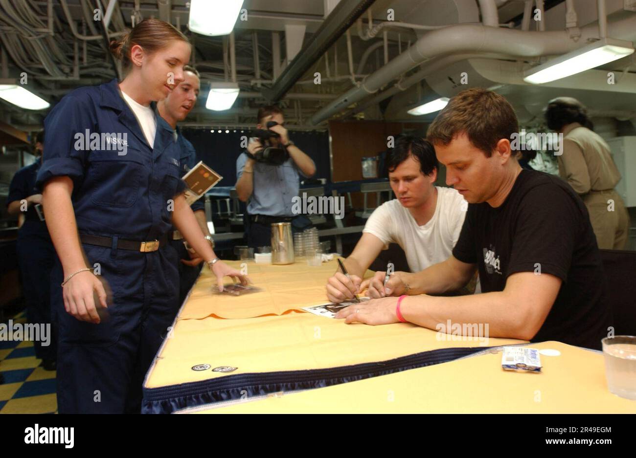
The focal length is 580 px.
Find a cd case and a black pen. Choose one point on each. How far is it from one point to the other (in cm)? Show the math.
Cd case: at (237, 290), depth ≈ 158.0 cm
Black pen: at (347, 276), depth ≈ 144.1 cm
Gap across the image ≈ 30.0 cm
Depth gap = 158.0 − 144.1 = 13.9 cm
Distance = √(gap across the image² + depth gap²) = √(30.0² + 13.9²) = 33.1 cm
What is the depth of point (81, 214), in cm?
134.4
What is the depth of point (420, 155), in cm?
175.5
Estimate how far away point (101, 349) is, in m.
1.340
